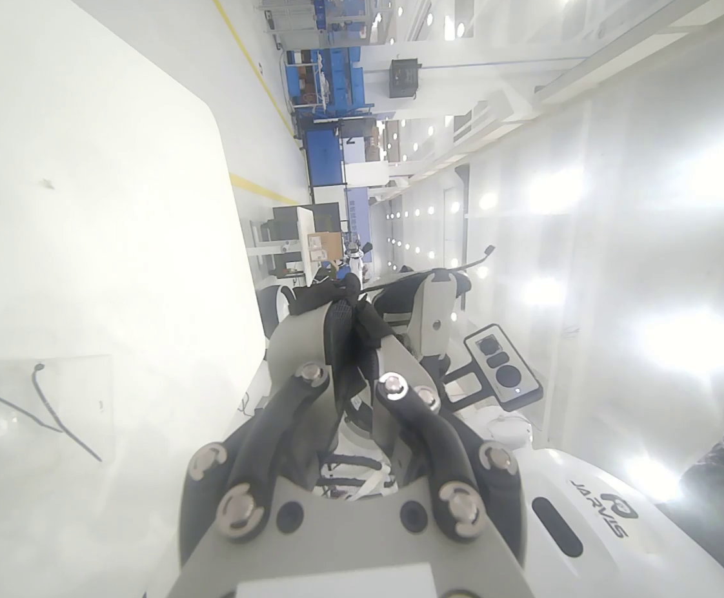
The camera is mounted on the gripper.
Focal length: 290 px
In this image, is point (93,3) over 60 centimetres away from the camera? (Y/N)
Y
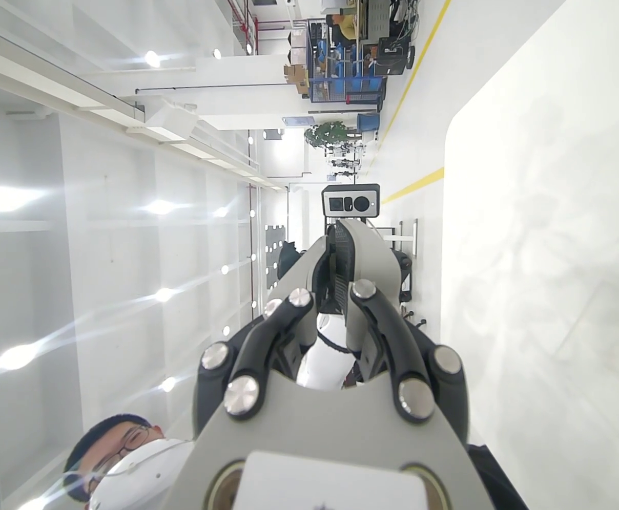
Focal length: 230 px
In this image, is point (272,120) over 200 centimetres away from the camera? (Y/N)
Y
